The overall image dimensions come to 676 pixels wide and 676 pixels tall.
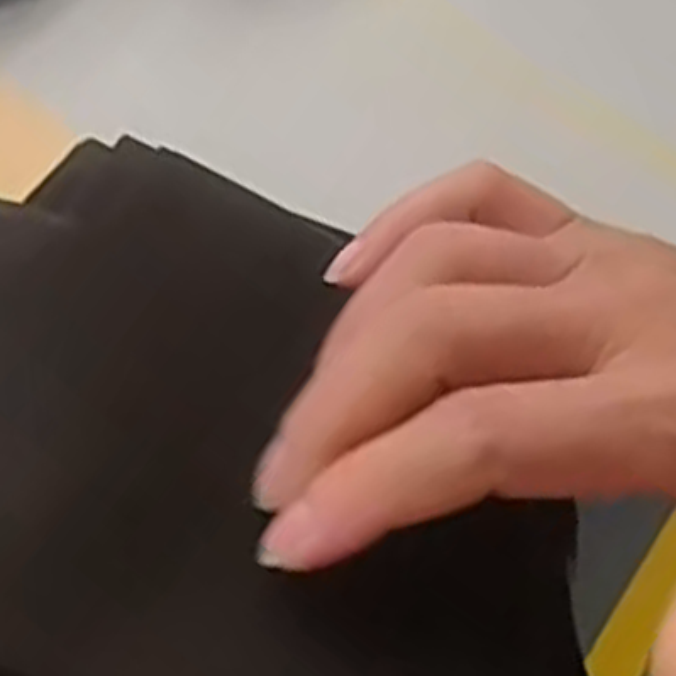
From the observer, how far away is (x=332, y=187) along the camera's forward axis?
83.1 cm

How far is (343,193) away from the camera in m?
0.832

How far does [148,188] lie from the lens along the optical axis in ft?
1.030

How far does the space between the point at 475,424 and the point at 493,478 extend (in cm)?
1.1

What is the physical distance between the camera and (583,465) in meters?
0.244

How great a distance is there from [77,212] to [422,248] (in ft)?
0.287

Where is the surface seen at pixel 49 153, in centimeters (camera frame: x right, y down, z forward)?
(-17.6, -11.3, 75.1)

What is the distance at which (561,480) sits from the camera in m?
0.244

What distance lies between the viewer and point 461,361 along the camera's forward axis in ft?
0.826

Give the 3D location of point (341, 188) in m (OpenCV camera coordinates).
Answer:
(0.001, -0.098, 0.831)

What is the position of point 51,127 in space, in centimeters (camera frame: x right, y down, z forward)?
(-17.7, -13.0, 75.9)

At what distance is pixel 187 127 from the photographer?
80.6cm

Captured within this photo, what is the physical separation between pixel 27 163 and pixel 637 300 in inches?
21.50

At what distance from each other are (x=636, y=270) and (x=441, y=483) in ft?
0.225

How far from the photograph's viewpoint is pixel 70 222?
0.297 m

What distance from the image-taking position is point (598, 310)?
0.262 m
